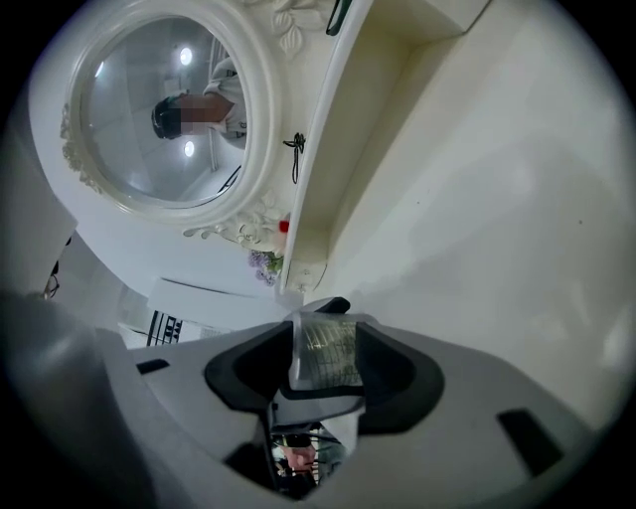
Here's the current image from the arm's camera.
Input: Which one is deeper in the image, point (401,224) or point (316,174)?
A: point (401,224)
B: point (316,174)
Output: B: point (316,174)
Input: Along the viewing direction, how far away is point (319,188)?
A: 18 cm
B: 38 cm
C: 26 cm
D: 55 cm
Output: C: 26 cm
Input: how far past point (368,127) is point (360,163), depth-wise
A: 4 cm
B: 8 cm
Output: A: 4 cm
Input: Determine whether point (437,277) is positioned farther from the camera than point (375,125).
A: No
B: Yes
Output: A: No
